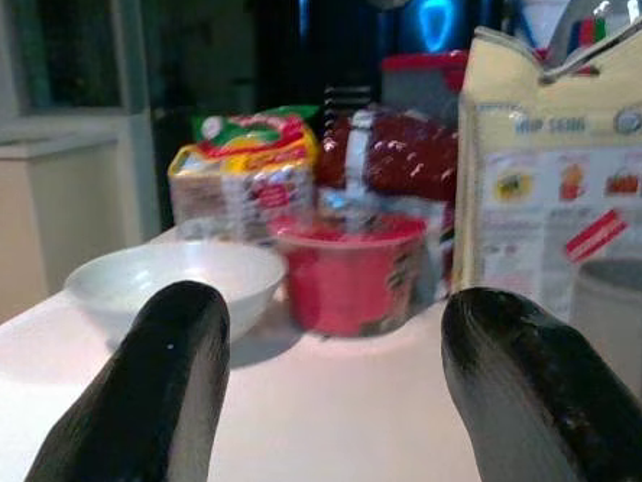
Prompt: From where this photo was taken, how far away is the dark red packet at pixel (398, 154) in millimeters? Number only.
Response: 520

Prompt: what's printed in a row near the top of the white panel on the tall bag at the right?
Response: small pictures of food

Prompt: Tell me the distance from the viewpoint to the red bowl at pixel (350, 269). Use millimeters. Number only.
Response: 438

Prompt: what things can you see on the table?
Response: there's a white bowl, a red tub, some colourful food packets, a tall cream-yellow bag and a grey cup-like container.

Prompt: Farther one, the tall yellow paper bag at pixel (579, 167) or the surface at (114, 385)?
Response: tall yellow paper bag at pixel (579, 167)

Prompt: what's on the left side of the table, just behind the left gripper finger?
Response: a white bowl

